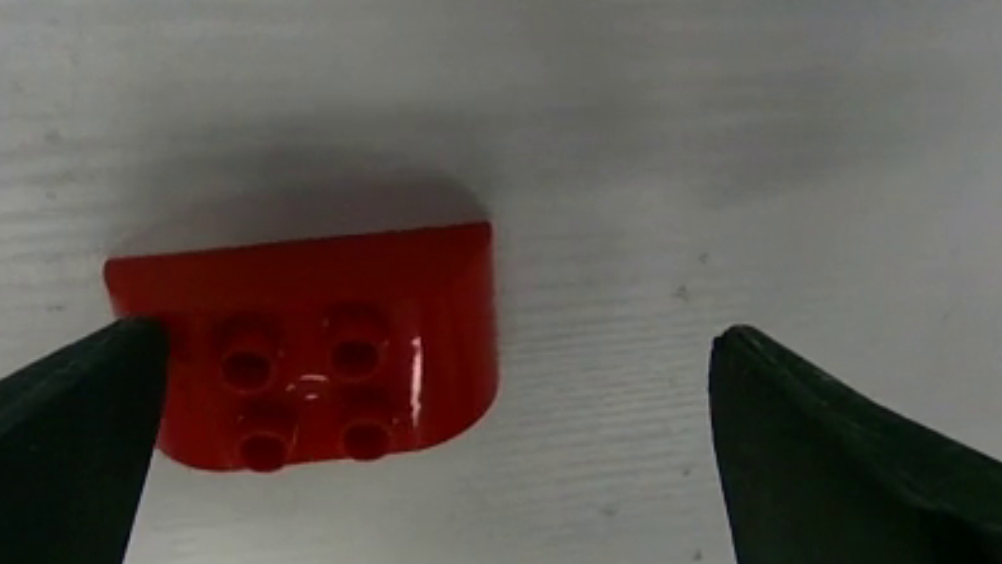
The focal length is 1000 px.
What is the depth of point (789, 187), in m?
0.167
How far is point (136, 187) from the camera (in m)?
0.153
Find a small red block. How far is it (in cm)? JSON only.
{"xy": [337, 348], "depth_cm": 15.1}
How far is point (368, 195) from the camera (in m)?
0.159
